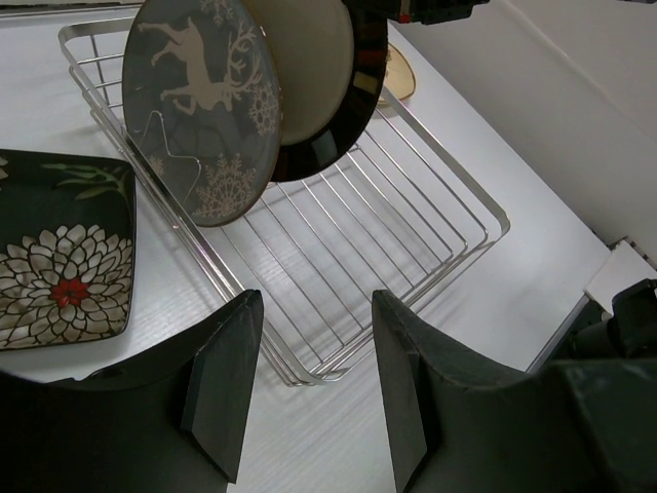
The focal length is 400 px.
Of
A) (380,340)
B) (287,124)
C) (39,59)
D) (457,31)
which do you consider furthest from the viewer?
(457,31)

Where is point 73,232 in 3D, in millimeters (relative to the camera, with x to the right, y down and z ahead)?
(-243, -18, 375)

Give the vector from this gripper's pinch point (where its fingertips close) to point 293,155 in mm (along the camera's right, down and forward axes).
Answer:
(-28, -102, 209)

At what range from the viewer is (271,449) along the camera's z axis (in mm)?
350

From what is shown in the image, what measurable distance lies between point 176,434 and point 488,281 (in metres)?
0.532

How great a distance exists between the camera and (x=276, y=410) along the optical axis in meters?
0.368

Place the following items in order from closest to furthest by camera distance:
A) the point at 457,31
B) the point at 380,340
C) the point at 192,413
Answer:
the point at 192,413, the point at 380,340, the point at 457,31

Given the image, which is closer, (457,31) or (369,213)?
(369,213)

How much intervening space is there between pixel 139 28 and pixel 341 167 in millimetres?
282

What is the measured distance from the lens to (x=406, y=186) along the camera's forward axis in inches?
22.83

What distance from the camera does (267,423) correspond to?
359 millimetres

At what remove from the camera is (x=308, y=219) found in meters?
0.489

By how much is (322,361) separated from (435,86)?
23.04 inches

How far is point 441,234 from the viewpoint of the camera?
1.828 feet

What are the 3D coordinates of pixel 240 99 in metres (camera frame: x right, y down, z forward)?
(-0.074, -0.125, 0.327)

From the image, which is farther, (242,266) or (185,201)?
(242,266)

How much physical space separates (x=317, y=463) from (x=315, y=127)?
0.295m

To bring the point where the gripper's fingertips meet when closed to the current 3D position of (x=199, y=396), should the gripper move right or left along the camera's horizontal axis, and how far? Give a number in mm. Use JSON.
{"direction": "left", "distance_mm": 21}

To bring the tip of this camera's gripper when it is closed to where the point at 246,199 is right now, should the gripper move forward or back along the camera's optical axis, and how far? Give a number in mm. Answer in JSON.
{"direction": "forward", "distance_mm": 197}

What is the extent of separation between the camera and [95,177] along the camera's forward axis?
399 millimetres

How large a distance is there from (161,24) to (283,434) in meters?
0.385

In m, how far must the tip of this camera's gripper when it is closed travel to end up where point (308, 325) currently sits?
0.277

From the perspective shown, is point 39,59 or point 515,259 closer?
point 39,59

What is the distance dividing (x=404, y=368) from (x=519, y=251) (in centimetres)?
58.0

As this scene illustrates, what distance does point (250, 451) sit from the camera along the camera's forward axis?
0.343 meters

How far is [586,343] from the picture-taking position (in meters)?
0.513

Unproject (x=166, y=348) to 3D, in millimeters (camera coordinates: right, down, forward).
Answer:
(-37, 22, 89)
